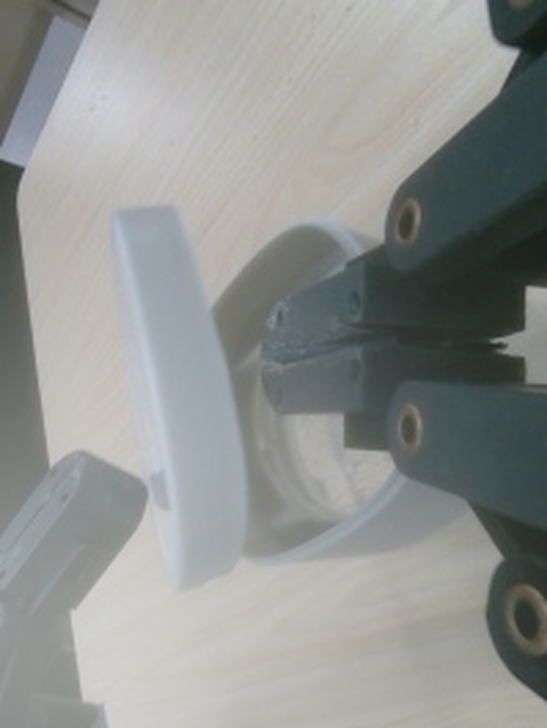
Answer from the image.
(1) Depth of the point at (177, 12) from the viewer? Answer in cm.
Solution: 42.6 centimetres
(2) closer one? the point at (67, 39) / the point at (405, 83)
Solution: the point at (405, 83)
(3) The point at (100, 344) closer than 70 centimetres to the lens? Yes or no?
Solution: yes
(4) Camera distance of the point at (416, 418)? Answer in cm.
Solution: 6.9 centimetres
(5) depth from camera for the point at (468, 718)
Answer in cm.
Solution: 20.2 centimetres
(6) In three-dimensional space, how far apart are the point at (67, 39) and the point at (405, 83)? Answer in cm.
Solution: 157.7 centimetres
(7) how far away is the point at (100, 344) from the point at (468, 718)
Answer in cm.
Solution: 35.6 centimetres
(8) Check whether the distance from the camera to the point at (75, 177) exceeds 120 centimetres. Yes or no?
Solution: no
